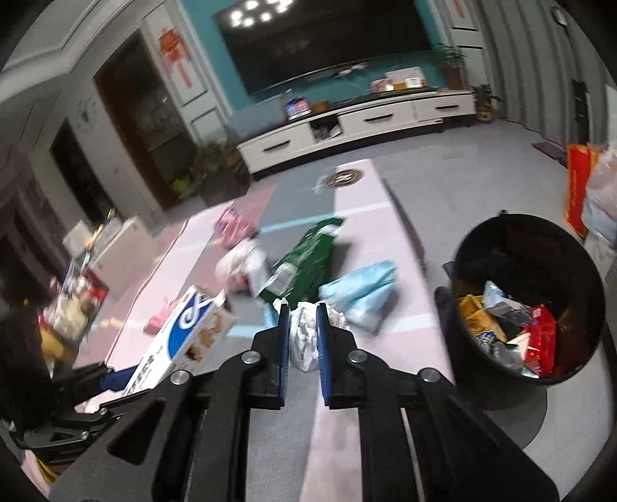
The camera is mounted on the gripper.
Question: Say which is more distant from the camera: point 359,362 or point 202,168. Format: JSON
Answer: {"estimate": "point 202,168"}

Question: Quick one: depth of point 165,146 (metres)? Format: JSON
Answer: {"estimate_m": 2.69}

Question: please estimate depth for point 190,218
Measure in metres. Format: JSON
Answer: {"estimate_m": 0.65}

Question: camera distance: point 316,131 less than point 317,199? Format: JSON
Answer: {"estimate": false}

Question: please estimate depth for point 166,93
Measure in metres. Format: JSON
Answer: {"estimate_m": 1.64}

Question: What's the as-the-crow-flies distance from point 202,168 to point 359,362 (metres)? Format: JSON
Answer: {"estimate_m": 2.24}

